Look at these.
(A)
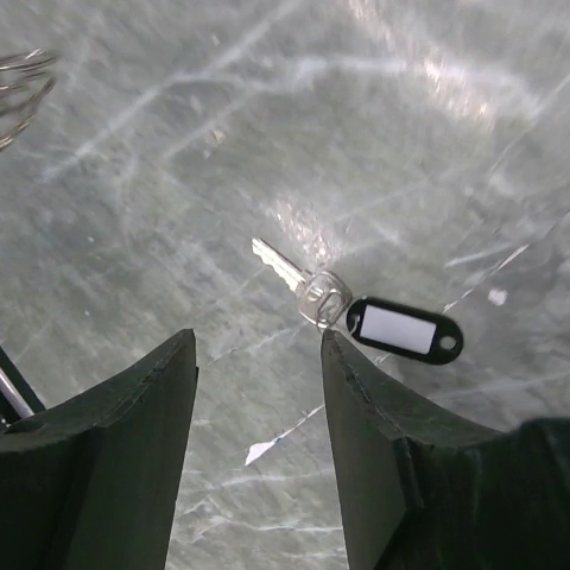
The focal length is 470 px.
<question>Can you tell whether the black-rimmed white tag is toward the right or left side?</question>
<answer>right</answer>
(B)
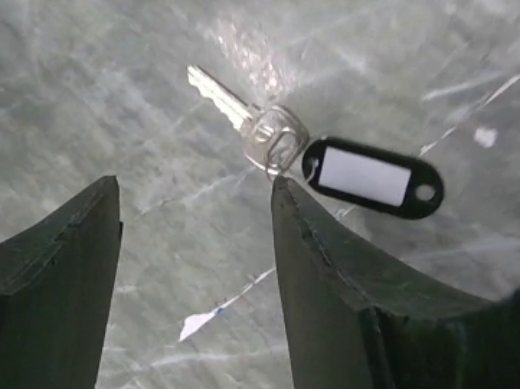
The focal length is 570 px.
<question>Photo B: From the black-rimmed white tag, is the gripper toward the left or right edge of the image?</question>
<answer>left</answer>
